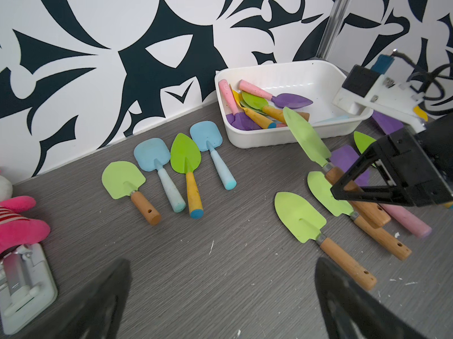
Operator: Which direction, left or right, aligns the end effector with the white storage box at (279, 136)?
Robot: right
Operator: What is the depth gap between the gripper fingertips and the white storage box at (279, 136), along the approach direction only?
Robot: about 13.3 inches
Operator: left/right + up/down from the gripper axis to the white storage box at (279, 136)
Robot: right: 5.4 inches, then down: 2.1 inches
